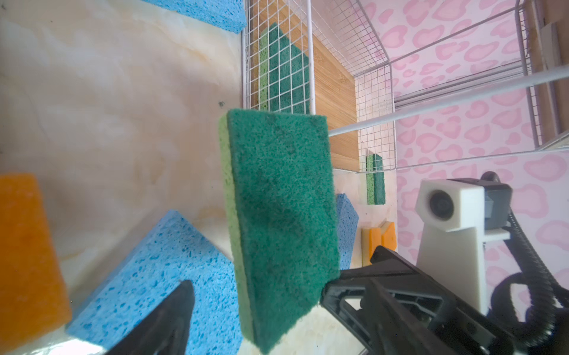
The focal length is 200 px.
**Question:** Does the blue sponge at (174,255) need to move down or up in the image so that it reaches the green sponge at (275,147)?
Options: down | up
**Answer:** up

**Question:** Someone wants to drag the blue sponge at (174,255) to the green sponge at (275,147). Do they drag it right or left in the picture?
Options: left | right
**Answer:** right

